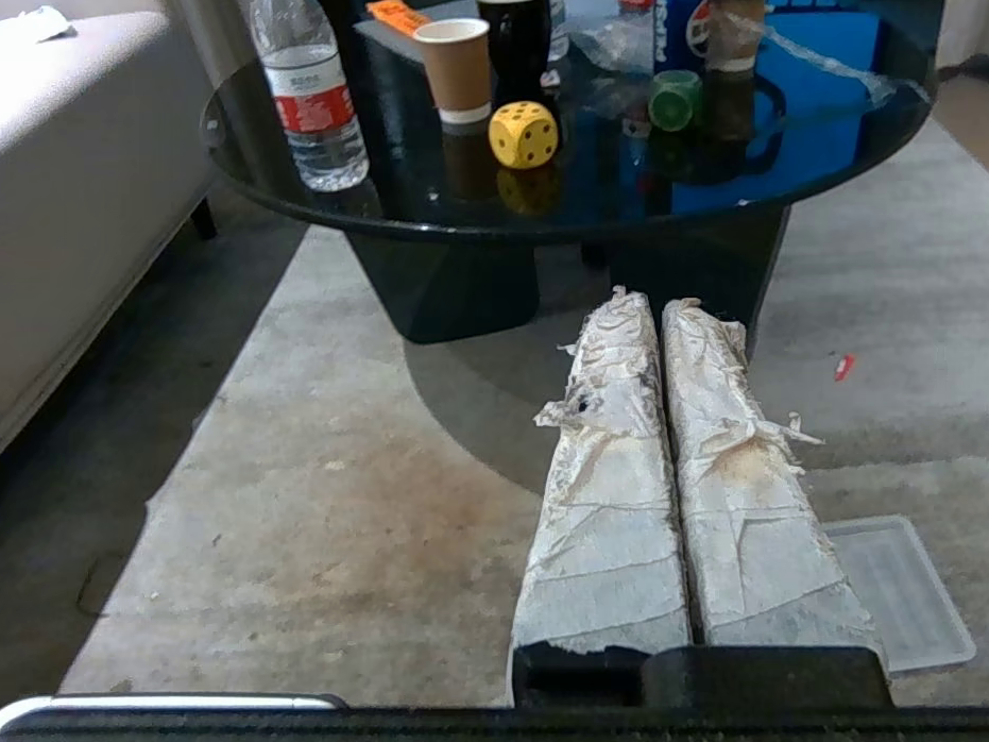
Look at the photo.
**Do you know how wide the yellow die near (x=525, y=139) is?**
The span of the yellow die near (x=525, y=139) from edge to edge is 66 millimeters.

